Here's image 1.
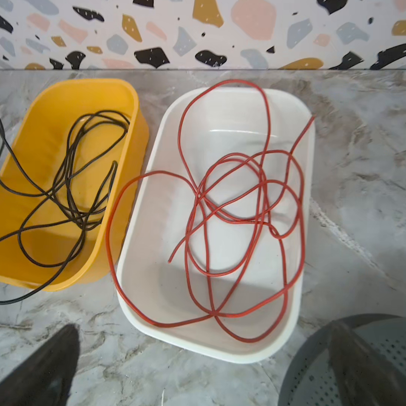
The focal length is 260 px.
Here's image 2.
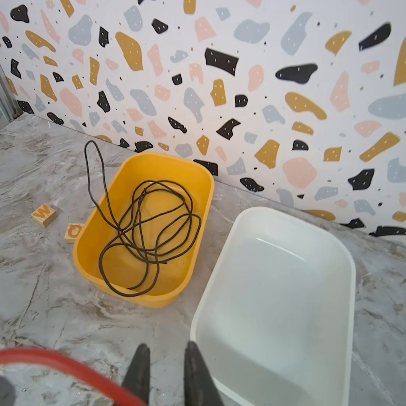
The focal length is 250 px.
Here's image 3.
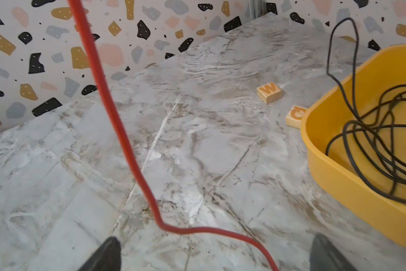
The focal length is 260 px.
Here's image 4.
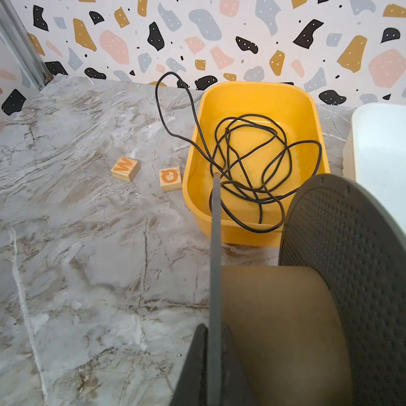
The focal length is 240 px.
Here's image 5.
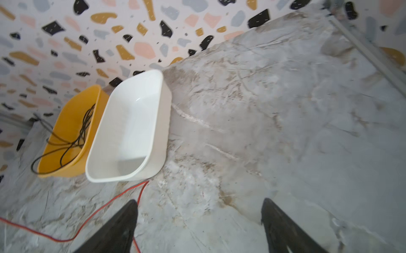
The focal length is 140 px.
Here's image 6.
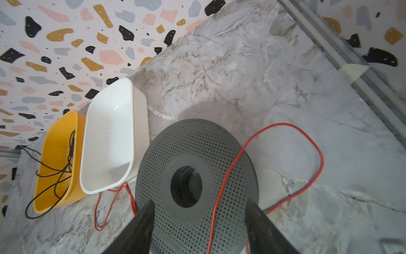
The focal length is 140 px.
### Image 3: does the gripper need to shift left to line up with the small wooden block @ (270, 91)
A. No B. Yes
A

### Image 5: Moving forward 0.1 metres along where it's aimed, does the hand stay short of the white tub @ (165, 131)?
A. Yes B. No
A

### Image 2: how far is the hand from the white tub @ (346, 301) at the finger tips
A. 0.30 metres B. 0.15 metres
A

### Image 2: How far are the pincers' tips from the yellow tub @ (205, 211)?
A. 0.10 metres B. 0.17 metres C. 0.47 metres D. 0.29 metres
D

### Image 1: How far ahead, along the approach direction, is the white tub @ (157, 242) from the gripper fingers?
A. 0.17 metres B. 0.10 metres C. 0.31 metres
A

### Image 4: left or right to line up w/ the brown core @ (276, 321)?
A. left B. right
B

